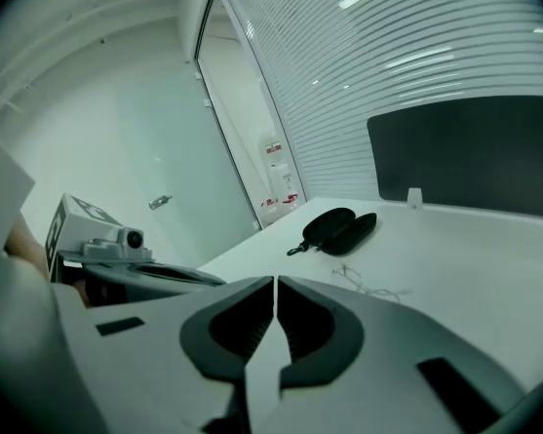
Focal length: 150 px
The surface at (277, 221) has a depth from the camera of 545mm.
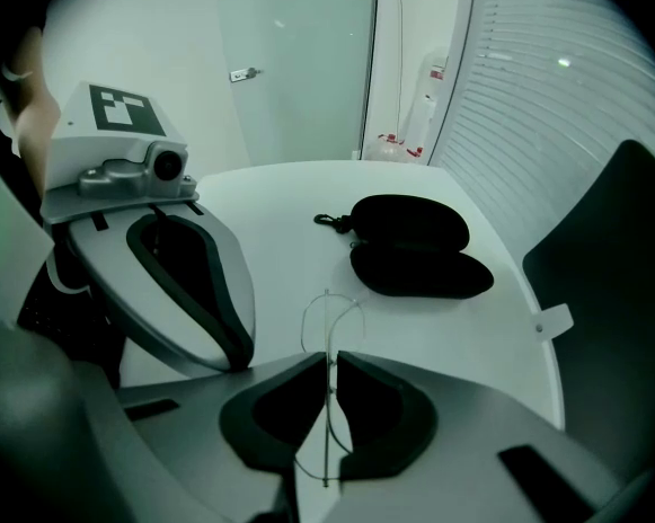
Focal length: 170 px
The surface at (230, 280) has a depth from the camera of 84mm.
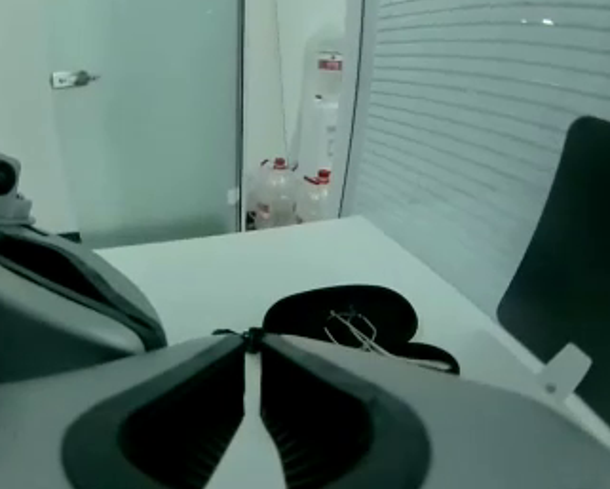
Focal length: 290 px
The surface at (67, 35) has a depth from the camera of 720mm.
